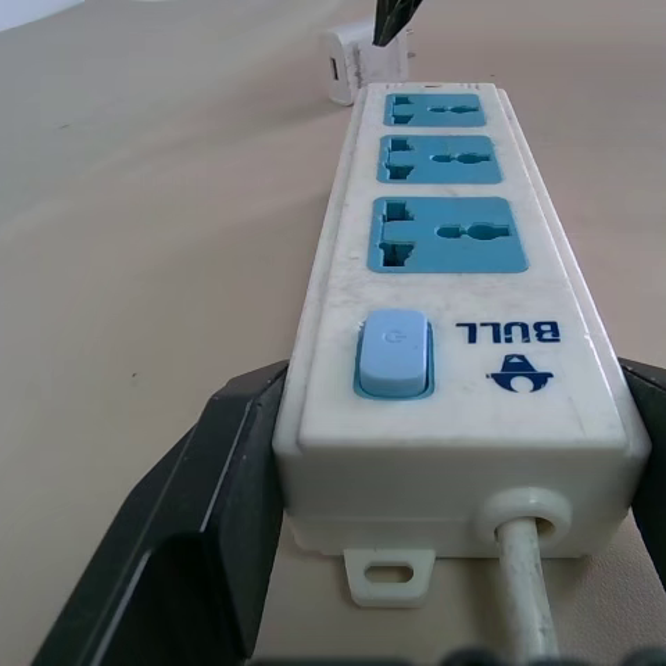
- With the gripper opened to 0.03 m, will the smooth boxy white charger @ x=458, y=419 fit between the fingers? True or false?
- False.
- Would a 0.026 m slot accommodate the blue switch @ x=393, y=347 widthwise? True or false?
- True.
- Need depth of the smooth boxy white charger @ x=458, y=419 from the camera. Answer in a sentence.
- By my estimate, the smooth boxy white charger @ x=458, y=419 is 0.079 m from the camera.
